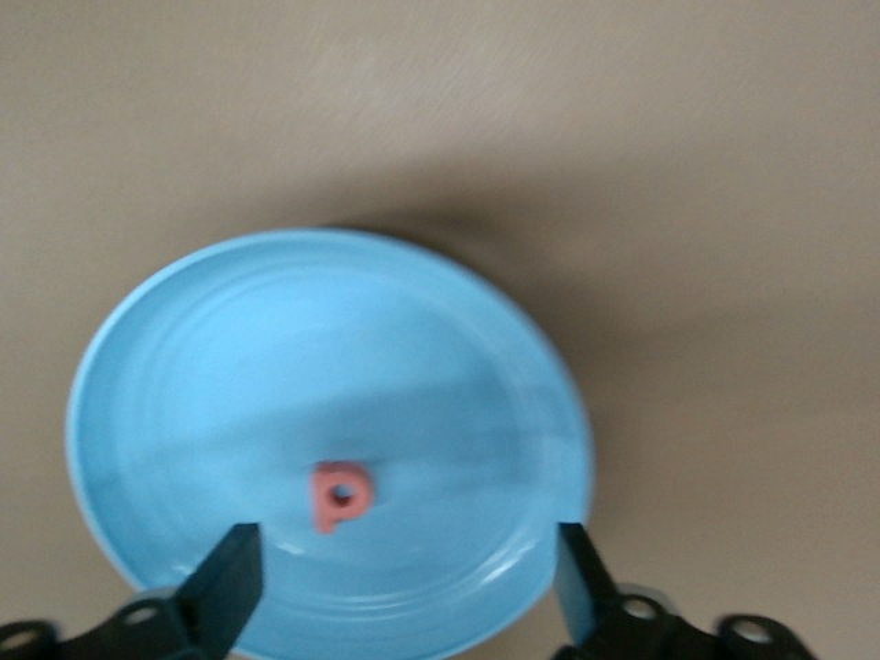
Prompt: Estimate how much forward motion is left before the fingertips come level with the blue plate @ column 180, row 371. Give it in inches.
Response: Looks like 1.8 inches.

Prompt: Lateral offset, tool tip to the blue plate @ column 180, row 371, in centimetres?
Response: Looks like 9.2 centimetres left.

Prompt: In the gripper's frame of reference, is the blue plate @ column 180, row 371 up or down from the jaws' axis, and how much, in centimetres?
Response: Go 4.4 centimetres up.

